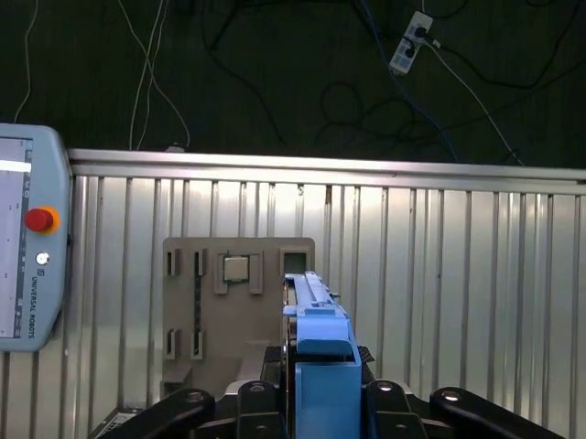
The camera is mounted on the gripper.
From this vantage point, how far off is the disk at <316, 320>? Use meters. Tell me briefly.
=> Roughly 0.128 meters.
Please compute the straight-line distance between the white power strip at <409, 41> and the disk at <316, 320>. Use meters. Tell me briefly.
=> Just about 1.482 meters.
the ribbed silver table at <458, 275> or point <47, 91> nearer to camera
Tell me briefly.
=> The nearer one is the ribbed silver table at <458, 275>.
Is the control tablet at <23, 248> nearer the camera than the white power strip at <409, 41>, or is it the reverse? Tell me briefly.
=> The control tablet is closer to the camera.
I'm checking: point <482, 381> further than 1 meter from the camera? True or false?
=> false
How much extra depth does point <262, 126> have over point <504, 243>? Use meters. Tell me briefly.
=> My estimate is 0.828 meters.
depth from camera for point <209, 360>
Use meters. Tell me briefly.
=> 0.495 meters from the camera.
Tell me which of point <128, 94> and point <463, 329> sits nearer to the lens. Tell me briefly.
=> Point <463, 329>, by the look of it.
